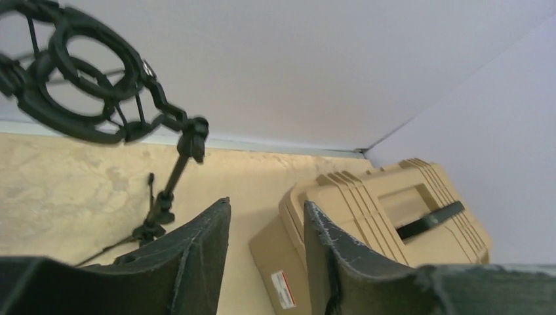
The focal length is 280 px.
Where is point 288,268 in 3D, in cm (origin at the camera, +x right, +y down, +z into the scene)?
(1.0, 16.2, 42.3)

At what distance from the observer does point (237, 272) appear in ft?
1.588

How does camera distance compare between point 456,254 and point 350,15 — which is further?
point 456,254

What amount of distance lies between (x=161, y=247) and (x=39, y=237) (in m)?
0.410

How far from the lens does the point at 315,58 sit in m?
0.497

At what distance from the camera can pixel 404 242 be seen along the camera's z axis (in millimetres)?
421

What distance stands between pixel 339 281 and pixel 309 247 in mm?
56

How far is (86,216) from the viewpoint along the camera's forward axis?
0.409m

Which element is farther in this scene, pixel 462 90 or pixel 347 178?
pixel 462 90

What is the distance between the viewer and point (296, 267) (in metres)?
0.405

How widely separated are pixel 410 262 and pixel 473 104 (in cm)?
51.3

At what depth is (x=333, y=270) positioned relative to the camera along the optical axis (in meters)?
0.069

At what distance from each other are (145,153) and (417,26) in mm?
540

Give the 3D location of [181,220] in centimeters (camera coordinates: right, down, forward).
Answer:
(-17.3, 10.4, 48.1)

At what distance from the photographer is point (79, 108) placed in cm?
45.4

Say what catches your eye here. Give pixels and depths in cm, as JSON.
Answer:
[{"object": "empty shock mount", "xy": [79, 84], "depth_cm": 15.8}]

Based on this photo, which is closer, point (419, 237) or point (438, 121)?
point (419, 237)

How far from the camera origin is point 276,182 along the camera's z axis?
0.643m
